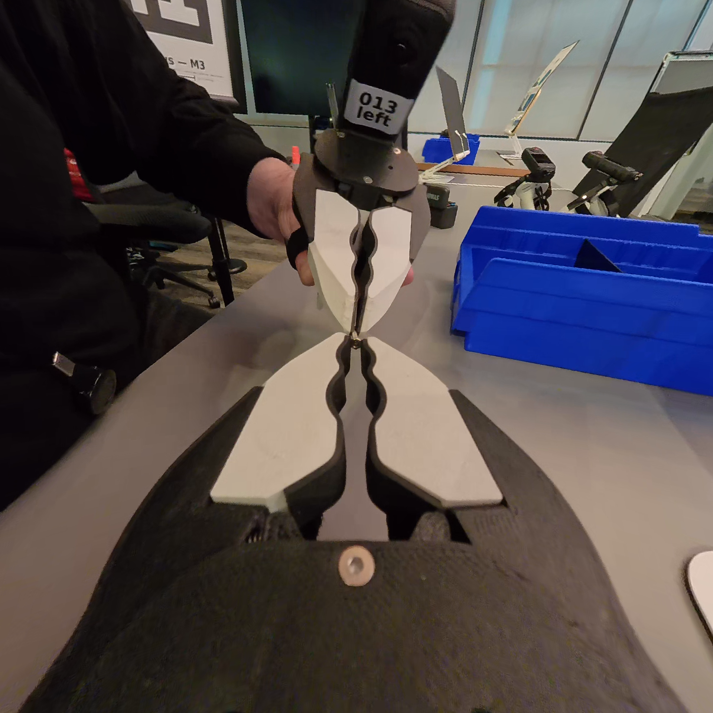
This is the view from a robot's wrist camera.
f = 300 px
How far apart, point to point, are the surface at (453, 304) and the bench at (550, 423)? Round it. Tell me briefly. 6 inches
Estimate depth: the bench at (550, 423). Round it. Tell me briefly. Approximately 9 inches.
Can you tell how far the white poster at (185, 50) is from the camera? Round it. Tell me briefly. 20 inches.
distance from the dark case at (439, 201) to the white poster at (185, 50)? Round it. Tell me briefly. Just about 21 inches.
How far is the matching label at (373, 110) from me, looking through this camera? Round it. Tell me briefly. Looks like 8 inches.
